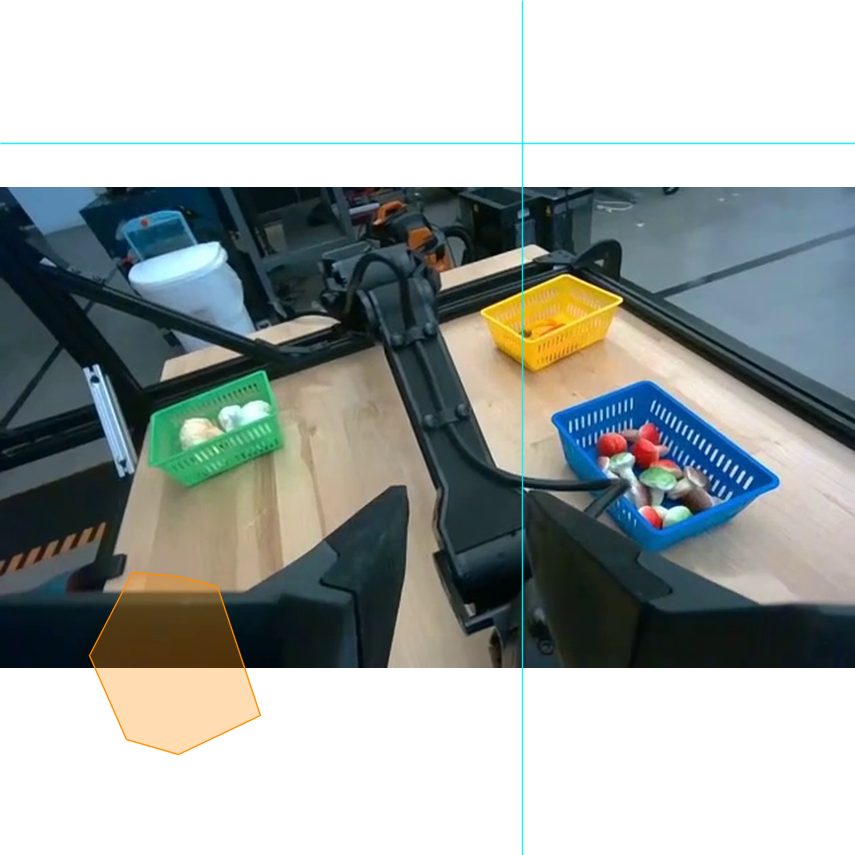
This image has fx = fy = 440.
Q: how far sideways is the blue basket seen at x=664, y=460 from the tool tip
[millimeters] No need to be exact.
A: right 208
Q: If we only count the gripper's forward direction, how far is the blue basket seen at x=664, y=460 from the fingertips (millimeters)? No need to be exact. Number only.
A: 272
